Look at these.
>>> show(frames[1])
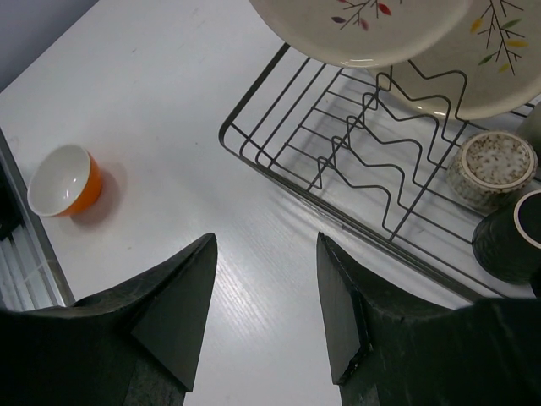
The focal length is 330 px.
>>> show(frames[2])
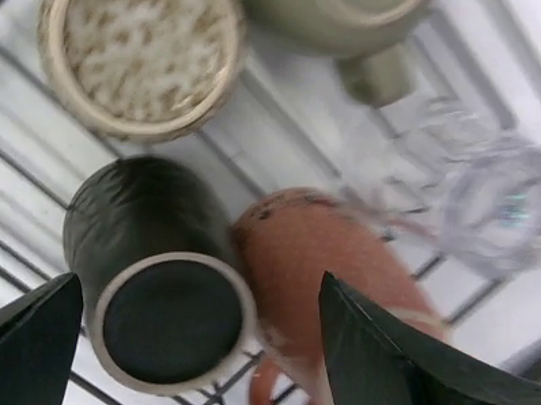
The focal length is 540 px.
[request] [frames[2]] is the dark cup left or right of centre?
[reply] left
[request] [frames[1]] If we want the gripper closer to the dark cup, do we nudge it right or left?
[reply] right
